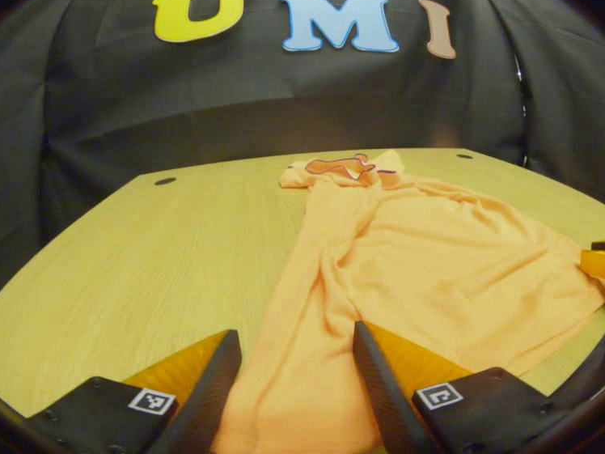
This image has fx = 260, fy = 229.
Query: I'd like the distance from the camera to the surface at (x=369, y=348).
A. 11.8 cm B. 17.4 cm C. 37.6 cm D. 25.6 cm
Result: A
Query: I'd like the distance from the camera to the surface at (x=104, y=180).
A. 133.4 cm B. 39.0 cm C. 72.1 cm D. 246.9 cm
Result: C
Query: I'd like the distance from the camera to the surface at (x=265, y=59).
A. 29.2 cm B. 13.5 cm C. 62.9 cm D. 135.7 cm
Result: C
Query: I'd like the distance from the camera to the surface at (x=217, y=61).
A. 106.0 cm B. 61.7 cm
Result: B
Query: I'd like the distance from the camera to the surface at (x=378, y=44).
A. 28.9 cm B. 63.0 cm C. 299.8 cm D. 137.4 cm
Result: B
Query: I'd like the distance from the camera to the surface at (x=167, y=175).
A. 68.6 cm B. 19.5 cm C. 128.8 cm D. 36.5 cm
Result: A
